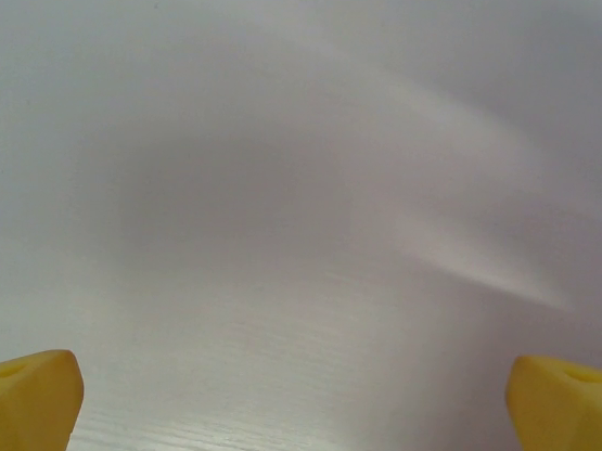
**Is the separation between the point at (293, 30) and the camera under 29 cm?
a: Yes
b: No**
a: Yes

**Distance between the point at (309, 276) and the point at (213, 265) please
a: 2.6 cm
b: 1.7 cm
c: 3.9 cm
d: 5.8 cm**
c: 3.9 cm

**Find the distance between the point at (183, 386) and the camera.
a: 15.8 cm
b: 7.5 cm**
a: 15.8 cm

